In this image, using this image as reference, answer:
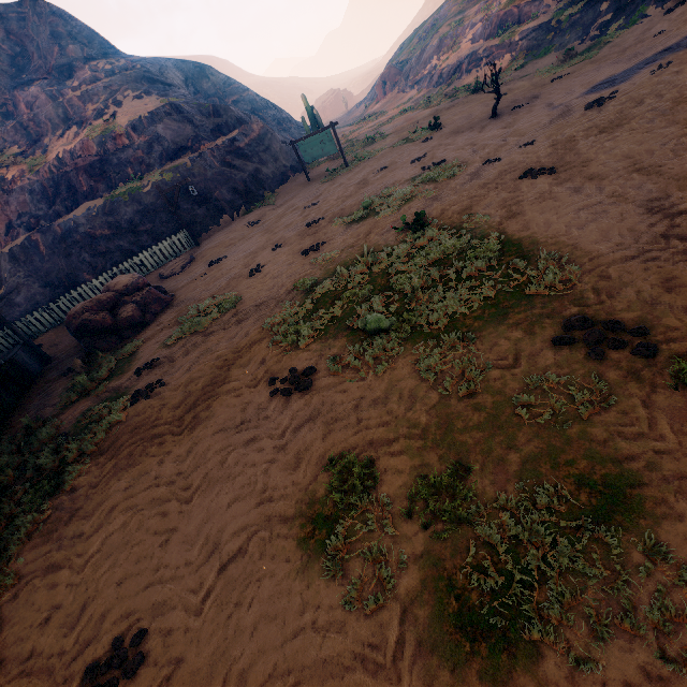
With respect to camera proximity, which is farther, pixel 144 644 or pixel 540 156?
pixel 540 156

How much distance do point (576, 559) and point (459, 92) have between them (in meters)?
28.2

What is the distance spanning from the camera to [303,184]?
20.1 meters

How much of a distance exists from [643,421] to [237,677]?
13.2ft

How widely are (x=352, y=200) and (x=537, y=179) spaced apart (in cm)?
665

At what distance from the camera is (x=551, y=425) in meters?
3.33

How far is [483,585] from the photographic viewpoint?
2.54 m

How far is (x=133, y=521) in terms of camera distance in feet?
14.7

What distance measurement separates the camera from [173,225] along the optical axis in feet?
60.2

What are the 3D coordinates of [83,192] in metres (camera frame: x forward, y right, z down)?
(21.31, -16.15, -9.36)

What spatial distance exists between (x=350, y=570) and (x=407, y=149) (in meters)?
17.2

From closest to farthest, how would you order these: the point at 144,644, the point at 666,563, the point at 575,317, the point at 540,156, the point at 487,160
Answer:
the point at 666,563 → the point at 144,644 → the point at 575,317 → the point at 540,156 → the point at 487,160

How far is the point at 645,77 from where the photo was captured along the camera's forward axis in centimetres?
948

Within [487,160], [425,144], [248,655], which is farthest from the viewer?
[425,144]

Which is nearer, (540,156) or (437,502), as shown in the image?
(437,502)

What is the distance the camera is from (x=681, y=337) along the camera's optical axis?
138 inches

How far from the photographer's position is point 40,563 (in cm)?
448

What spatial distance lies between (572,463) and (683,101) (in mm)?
9522

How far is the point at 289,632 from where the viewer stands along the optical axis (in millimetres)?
2859

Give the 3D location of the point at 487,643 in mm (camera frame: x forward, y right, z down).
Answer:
(2338, 983, 2042)

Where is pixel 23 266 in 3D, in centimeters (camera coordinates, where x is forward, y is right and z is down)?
(1777, -1657, -397)

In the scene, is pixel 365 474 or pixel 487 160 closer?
pixel 365 474

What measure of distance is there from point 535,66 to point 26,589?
27.8 metres
